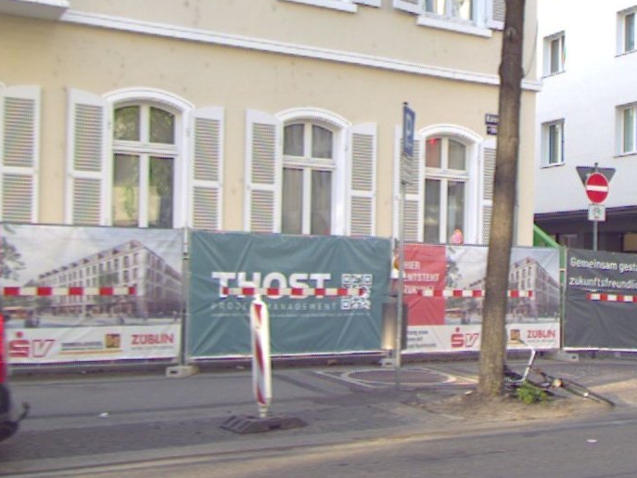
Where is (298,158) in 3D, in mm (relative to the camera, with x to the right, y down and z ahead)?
(-306, -1249, 14915)

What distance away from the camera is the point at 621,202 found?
2845 cm

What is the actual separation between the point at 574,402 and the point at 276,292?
4.96 m

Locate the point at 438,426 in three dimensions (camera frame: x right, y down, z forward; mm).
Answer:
(1240, 1843, 9243)

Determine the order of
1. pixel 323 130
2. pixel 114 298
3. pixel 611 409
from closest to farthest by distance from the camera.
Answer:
pixel 611 409 → pixel 114 298 → pixel 323 130

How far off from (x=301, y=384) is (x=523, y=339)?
5.77m

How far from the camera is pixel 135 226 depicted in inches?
506

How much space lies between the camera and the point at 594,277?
54.5ft

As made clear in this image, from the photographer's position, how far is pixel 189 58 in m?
14.0

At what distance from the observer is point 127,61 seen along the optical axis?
13.6 m

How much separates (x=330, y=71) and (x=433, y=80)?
2012mm

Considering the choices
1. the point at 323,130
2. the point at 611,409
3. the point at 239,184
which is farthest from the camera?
the point at 323,130

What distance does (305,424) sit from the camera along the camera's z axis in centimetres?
926

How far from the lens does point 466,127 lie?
16.2m

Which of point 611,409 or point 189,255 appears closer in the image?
point 611,409

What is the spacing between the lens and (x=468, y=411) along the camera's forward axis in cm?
987

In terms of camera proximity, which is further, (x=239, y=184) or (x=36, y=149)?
(x=239, y=184)

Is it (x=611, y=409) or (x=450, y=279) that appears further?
(x=450, y=279)

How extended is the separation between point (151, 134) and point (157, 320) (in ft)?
9.23

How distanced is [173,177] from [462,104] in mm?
5392

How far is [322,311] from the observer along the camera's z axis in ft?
46.6

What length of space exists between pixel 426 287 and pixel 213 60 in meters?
4.90

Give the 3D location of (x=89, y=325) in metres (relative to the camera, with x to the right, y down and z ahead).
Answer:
(-3.06, 1.12, 12.51)
